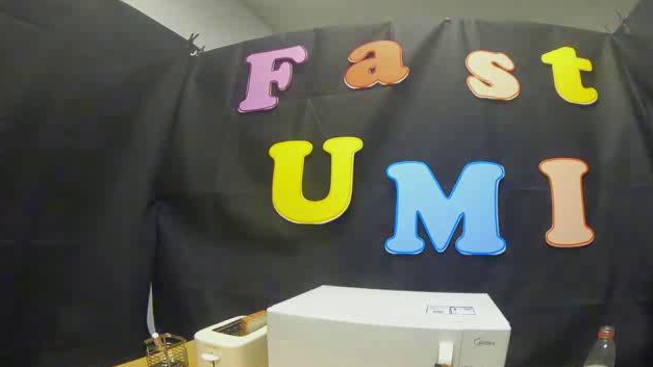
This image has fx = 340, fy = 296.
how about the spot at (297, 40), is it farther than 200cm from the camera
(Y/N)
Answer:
N
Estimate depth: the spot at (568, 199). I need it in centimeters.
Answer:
~81.5cm
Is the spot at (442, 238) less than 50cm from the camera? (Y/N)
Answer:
N
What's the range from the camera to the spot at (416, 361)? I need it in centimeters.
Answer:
~43.3cm
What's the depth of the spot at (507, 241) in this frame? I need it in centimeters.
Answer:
~83.8cm
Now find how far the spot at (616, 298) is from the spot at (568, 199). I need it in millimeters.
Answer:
~372mm
